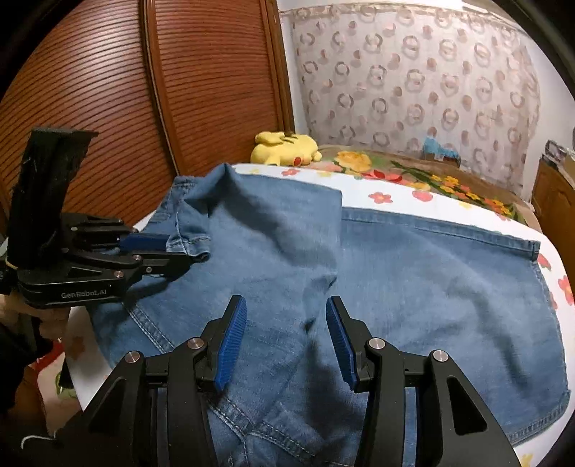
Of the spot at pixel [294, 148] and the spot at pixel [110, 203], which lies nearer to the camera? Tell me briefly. the spot at pixel [110, 203]
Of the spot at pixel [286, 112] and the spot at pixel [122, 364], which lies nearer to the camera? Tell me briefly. the spot at pixel [122, 364]
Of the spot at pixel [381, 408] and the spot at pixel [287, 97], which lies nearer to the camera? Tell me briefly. the spot at pixel [381, 408]
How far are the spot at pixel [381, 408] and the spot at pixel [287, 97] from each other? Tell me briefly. About 138.2 cm.
